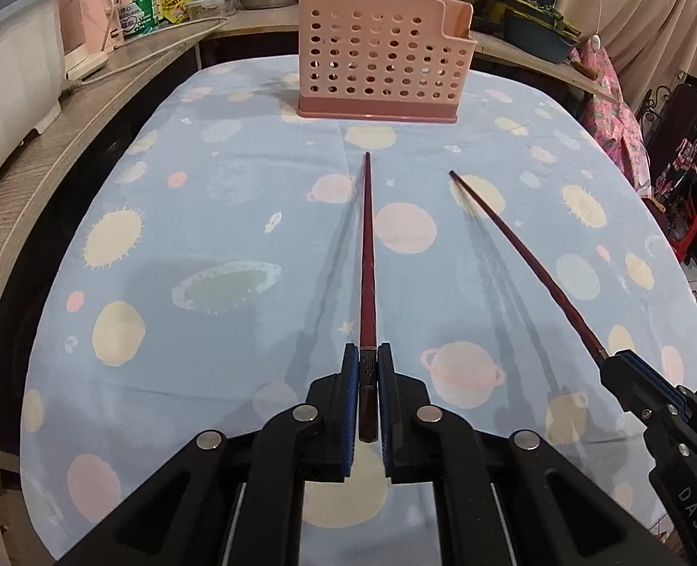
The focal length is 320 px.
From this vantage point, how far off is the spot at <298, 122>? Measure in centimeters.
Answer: 29.4 centimeters.
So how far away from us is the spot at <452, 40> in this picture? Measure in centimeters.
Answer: 23.0 centimeters.
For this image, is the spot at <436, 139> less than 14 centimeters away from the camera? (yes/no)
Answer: No.
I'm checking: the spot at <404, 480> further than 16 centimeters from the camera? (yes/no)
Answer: No.
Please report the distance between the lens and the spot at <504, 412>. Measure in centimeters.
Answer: 15.5 centimeters.
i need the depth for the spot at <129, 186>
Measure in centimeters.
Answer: 23.7 centimeters.
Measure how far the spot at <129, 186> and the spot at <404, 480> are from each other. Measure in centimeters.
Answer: 31.4 centimeters.
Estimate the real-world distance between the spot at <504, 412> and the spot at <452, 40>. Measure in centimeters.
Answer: 32.5 centimeters.
